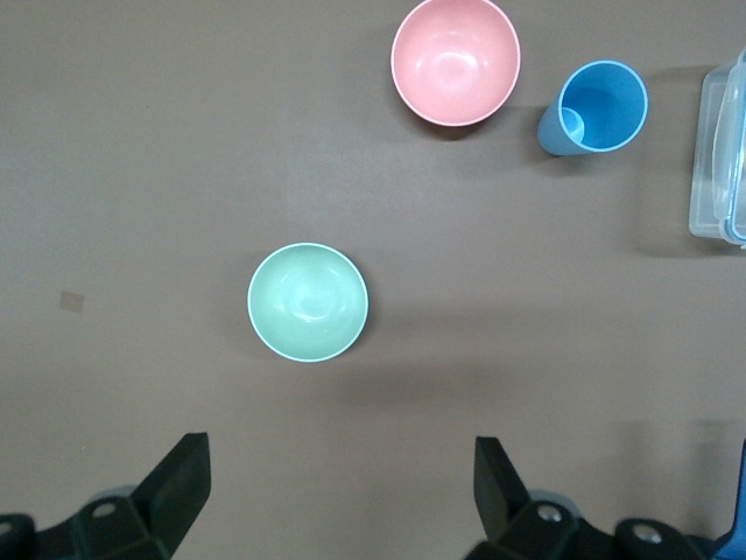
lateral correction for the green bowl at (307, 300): left
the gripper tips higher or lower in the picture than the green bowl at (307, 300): lower
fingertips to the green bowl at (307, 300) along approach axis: 38.9 centimeters
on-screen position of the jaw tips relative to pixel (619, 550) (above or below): above
